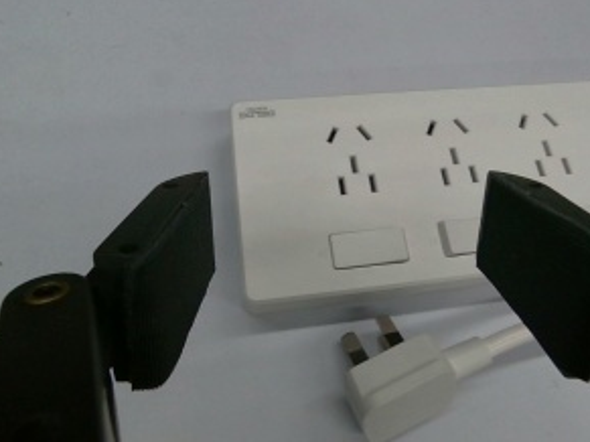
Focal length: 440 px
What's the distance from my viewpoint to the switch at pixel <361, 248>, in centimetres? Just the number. 16.6
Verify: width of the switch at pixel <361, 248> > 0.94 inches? No
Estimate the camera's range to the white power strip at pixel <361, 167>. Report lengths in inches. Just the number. 7.0
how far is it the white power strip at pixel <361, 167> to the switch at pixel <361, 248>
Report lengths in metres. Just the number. 0.034
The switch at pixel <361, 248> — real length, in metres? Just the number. 0.028
